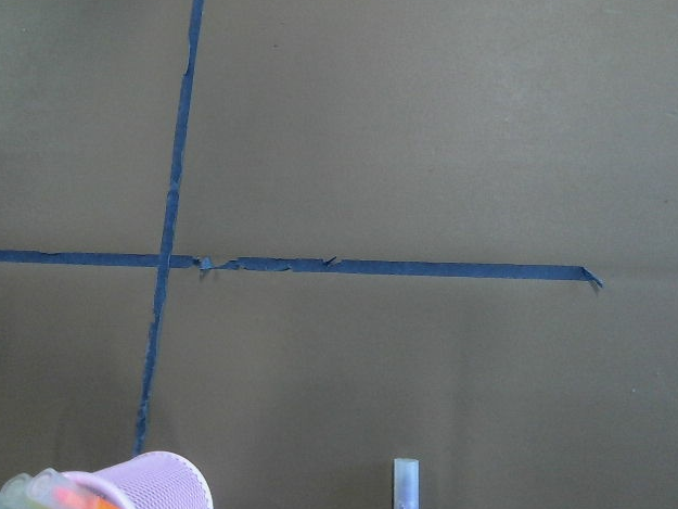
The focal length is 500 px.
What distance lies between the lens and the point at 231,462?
35.2cm

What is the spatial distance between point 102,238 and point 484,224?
0.299 metres

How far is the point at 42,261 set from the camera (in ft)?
1.337

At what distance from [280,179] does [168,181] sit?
0.306 feet

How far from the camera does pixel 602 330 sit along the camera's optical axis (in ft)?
1.103

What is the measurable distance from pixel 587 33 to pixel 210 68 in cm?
30.2

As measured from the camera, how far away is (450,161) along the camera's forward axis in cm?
37.7

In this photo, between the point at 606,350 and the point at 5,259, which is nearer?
the point at 606,350

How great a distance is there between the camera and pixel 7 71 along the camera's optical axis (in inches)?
17.97

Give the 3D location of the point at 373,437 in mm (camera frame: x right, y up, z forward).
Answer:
(24, -125, 343)

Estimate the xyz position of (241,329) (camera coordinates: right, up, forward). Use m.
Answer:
(-0.072, -0.055, 0.372)

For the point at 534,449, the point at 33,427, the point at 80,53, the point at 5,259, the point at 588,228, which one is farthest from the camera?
the point at 80,53

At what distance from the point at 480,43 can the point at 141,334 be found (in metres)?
0.346

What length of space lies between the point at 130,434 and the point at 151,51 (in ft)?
1.042

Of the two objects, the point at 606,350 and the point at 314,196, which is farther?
the point at 314,196

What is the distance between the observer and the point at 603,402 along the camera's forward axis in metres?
0.327

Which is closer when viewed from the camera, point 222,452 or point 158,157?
point 222,452

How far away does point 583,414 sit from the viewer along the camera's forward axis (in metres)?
0.327

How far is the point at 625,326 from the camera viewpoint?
1.098 feet

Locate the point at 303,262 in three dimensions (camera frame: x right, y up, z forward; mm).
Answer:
(-27, -6, 376)

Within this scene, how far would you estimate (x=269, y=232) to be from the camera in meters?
0.385

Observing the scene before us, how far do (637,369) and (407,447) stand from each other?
0.522ft

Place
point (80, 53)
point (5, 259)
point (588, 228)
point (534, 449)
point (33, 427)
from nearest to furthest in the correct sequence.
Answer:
point (534, 449)
point (588, 228)
point (33, 427)
point (5, 259)
point (80, 53)
